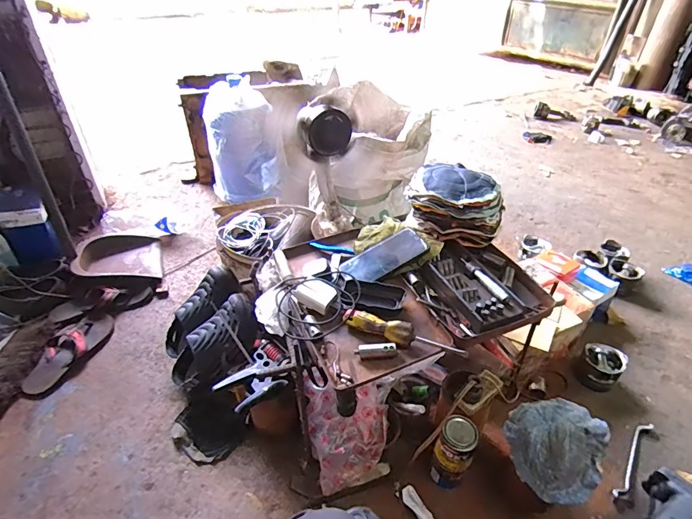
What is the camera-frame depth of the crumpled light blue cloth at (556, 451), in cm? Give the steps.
Opposite edges: (502, 433), (610, 433)
Real size across the view ≈ 18.6 cm
Apparent size = 610 - 502 = 108 px
Focal length ≈ 410 px
Depth = focal length × real size / apparent size = 410 × 18.6 / 108 = 70.6 cm
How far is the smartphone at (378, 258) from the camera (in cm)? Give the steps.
Opposite edges: (349, 276), (420, 236)
Real size across the view ≈ 15.6 cm
Apparent size = √((420 - 349)² + (276 - 236)²) = 81 px
Depth = focal length × real size / apparent size = 410 × 15.6 / 81 = 79.0 cm
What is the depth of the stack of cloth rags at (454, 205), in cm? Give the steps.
Opposite edges: (405, 198), (503, 198)
Real size across the view ≈ 19.9 cm
Apparent size = 503 - 405 = 98 px
Depth = focal length × real size / apparent size = 410 × 19.9 / 98 = 83.3 cm
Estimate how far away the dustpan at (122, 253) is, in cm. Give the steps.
Opposite edges: (69, 265), (163, 267)
Real size across the view ≈ 31.6 cm
Apparent size = √((163 - 69)² + (267 - 265)²) = 94 px
Depth = focal length × real size / apparent size = 410 × 31.6 / 94 = 137.8 cm
